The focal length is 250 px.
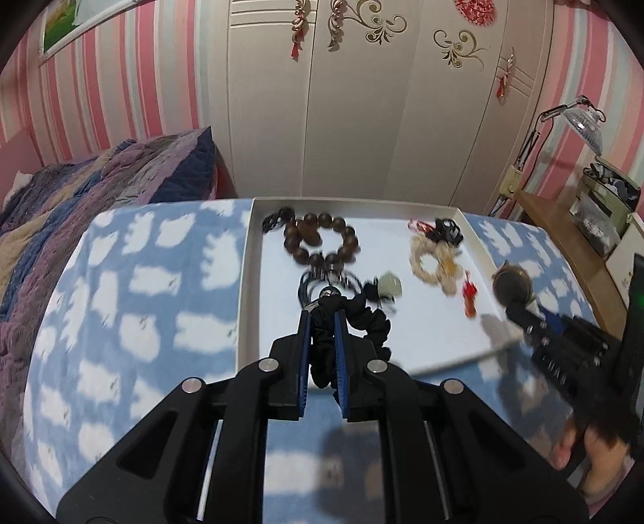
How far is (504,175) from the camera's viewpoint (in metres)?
1.099

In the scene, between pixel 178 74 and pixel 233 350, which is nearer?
pixel 233 350

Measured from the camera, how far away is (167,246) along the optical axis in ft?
0.945

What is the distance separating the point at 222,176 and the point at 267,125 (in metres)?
0.320

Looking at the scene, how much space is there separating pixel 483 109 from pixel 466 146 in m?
0.222

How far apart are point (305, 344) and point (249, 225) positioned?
0.221 meters

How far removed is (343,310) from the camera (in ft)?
0.393

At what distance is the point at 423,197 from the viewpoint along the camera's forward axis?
1.209m

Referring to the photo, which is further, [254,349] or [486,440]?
[254,349]

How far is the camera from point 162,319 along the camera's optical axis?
22.4 centimetres

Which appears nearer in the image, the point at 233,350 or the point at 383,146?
the point at 233,350

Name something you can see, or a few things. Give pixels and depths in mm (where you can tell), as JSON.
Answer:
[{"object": "black scrunchie", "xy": [368, 327]}, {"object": "brown bead bracelet", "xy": [322, 242]}, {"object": "red charm", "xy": [469, 300], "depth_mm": 278}, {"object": "white tray", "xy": [246, 282], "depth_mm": 252}, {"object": "cream scrunchie", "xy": [433, 262], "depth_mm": 327}, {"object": "striped quilt", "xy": [81, 194]}]

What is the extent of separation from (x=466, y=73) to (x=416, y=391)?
1203 millimetres

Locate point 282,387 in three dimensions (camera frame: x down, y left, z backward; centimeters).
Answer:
(4.1, 1.2, -7.0)

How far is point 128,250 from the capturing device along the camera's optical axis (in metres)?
0.274

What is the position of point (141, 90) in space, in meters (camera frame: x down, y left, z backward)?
(-1.110, 1.203, -1.033)

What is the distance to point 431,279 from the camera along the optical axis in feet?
0.970

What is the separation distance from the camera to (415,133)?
94.8cm
